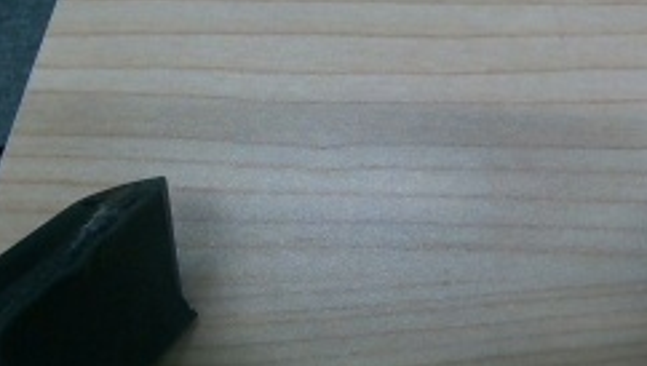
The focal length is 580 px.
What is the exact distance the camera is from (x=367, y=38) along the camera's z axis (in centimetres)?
12.2

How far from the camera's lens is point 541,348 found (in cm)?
9.1

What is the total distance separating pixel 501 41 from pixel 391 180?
1.54 inches

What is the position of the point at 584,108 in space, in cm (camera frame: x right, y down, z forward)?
(5.1, -1.5, 10.8)

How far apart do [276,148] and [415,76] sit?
0.103 ft

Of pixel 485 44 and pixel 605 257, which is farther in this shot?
pixel 485 44

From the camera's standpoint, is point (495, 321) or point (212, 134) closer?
point (495, 321)

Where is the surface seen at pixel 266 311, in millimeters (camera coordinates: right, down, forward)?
(-9, 22, 100)

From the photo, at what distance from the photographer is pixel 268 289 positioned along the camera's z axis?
102 mm

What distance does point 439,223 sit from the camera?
10.3cm

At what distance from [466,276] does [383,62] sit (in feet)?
0.156

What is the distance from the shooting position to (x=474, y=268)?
0.322 feet

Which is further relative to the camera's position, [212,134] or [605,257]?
[212,134]

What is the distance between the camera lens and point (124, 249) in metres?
0.075

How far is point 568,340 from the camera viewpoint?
9.1 cm

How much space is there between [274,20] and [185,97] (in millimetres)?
25

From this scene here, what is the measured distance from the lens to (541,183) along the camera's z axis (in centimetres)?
10.3

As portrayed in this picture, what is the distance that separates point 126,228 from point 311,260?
36mm

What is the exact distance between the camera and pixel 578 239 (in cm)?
9.8

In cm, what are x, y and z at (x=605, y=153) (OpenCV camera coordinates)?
(5.3, -0.6, 10.4)

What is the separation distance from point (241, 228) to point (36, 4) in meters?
1.012
